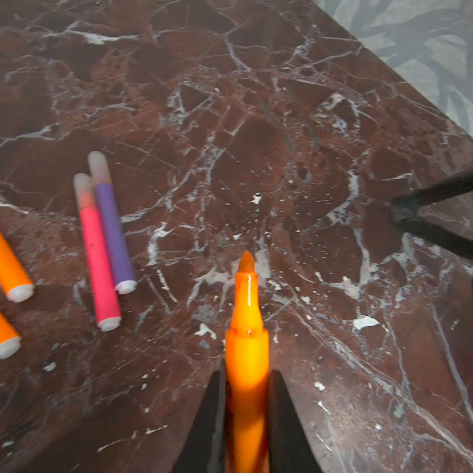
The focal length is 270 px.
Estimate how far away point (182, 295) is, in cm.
22.8
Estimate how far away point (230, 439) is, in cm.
6.5
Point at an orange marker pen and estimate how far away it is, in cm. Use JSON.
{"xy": [246, 334], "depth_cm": 8.7}
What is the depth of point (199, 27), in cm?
40.9
